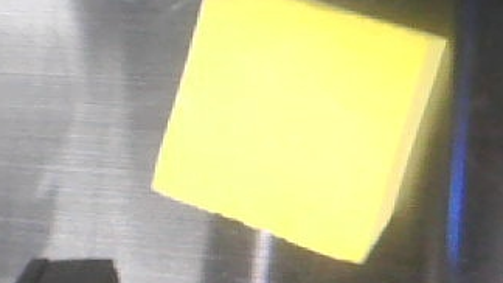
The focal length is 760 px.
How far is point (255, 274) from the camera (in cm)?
25.8
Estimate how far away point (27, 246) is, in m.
0.27
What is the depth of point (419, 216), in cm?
24.6
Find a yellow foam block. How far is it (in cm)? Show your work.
Position in the image: (303, 95)
Edge pixels: (179, 87), (408, 153)
Apparent size = √((408 - 179)² + (153 - 87)²) = 238 px
Physical size ≈ 6.1 cm
Depth = focal length · physical size / apparent size = 760 · 6.1 / 238 = 19.5 cm
